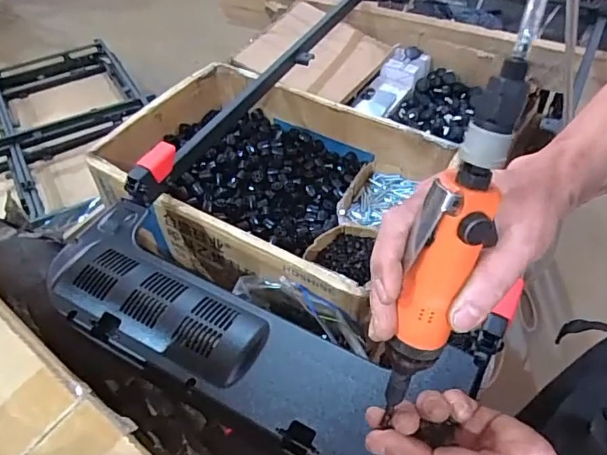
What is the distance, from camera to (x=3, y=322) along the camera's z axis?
0.21 m

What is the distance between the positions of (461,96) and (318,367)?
2.510ft

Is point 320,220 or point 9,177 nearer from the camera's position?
point 320,220

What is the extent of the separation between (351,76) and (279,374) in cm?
71.3

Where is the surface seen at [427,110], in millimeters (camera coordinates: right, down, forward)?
(253, -239, 1025)

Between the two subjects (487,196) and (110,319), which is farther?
(110,319)

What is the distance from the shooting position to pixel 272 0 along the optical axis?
1.20 meters

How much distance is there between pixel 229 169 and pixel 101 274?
0.37m

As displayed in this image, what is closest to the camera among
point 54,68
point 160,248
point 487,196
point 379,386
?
point 487,196

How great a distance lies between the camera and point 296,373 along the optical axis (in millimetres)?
493

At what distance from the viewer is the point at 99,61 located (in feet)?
7.63

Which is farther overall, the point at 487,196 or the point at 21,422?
the point at 487,196

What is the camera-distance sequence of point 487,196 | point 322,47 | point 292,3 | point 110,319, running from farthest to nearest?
point 292,3 → point 322,47 → point 110,319 → point 487,196

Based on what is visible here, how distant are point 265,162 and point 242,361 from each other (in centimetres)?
49.1

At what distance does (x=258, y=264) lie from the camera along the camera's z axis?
0.69 metres

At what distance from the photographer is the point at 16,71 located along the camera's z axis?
2.21 metres

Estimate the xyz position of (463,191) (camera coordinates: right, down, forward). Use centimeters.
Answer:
(9.0, -2.0, 28.3)

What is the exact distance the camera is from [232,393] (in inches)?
18.70

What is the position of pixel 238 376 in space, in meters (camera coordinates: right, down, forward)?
(-0.063, 0.145, 0.488)

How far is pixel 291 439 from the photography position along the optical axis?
456mm

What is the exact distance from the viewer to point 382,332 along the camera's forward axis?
33.1cm

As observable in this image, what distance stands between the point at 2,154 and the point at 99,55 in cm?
72.6

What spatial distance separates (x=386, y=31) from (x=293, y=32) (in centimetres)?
20.7
